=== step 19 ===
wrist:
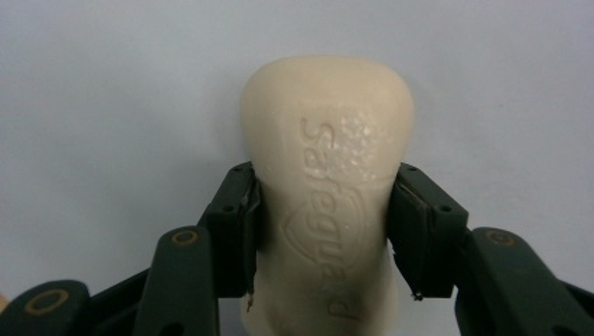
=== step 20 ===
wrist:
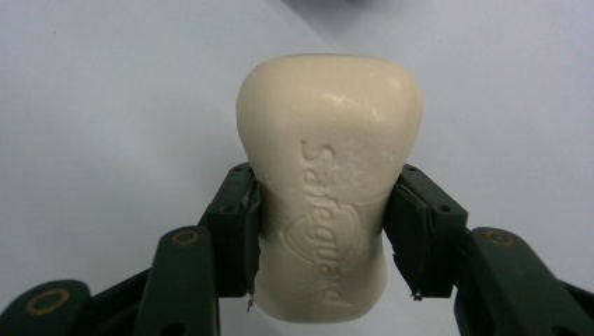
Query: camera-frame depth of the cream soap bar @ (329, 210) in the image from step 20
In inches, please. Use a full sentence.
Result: Seen from the camera, the cream soap bar @ (329, 210) in the image from step 20 lies at a depth of 3 in.
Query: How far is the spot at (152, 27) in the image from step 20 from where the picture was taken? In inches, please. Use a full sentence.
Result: The camera sees the spot at (152, 27) in the image from step 20 at a depth of 7 in.
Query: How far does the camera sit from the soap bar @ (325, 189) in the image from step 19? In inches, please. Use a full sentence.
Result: The soap bar @ (325, 189) in the image from step 19 is at a depth of 3 in.
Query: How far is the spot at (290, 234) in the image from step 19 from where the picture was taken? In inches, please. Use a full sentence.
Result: Along the camera's viewing axis, the spot at (290, 234) in the image from step 19 is 3 in out.
